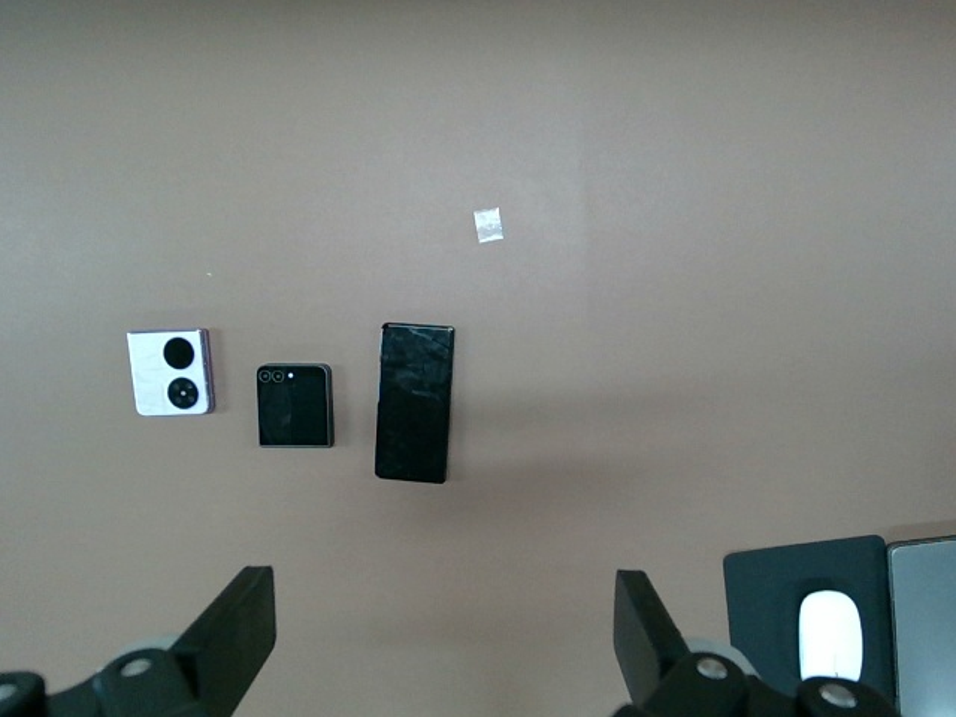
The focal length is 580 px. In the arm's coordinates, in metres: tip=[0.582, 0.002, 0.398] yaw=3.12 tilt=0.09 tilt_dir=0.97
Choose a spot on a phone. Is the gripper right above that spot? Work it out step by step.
Phone: pixel (413, 424)
Going straight down, the gripper lands at: (492, 361)
Offset right in the image ≈ -0.078 m
Offset up in the image ≈ -0.059 m
Image right, in the arm's axes = (cos(yaw), sin(yaw)) = (cos(3.12), sin(3.12)) = (-1.000, 0.022)
Image up, in the arm's axes = (-sin(yaw), cos(yaw)) = (-0.022, -1.000)
Move = offset right × image right + offset up × image up = -0.078 × (-1.000, 0.022) + (-0.059) × (-0.022, -1.000) = (0.079, 0.057) m
Goal = tip + move = (0.582, 0.002) + (0.079, 0.057) = (0.661, 0.059) m
Length of the move = √(0.079² + 0.057²) = 0.097 m
Lined up (within 0.02 m)? 0.097 ≥ 0.02, so no
